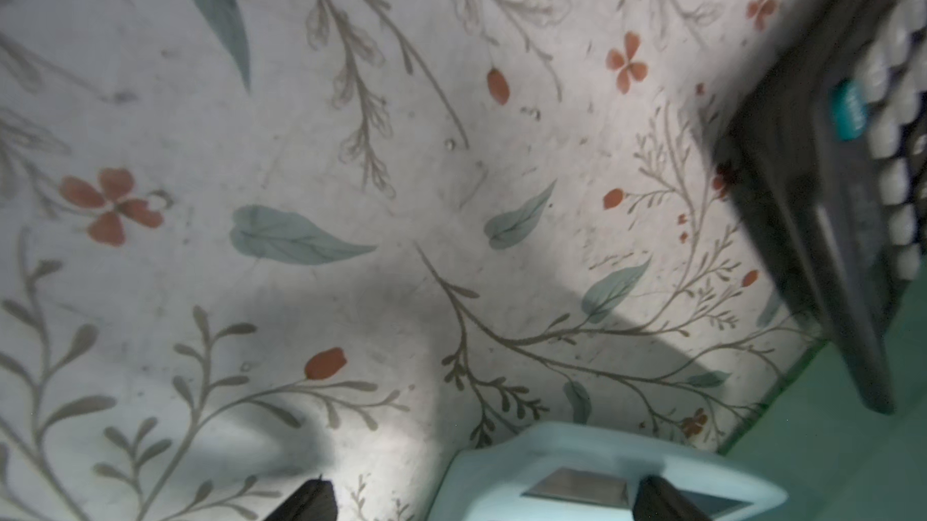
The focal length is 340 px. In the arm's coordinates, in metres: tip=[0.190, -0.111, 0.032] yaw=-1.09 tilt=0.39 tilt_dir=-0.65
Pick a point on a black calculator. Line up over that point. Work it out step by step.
Black calculator: pixel (843, 128)
Going straight down, the gripper lands at: (479, 495)
Gap right in the image ≈ 0.117 m
Gap up in the image ≈ 0.091 m
Image right, in the arm's axes = (cos(yaw), sin(yaw)) = (cos(-1.09), sin(-1.09)) = (0.462, -0.887)
Image up, in the arm's axes = (-sin(yaw), cos(yaw)) = (0.887, 0.462)
Move = gap right × image right + gap up × image up = 0.117 × (0.462, -0.887) + 0.091 × (0.887, 0.462) = (0.135, -0.062) m
New position = tip + move = (0.190, -0.111) + (0.135, -0.062) = (0.325, -0.173) m
Length of the move = √(0.135² + (-0.062)²) = 0.149 m
Lined up already (within 0.02 m)? 0.149 ≥ 0.02, so no
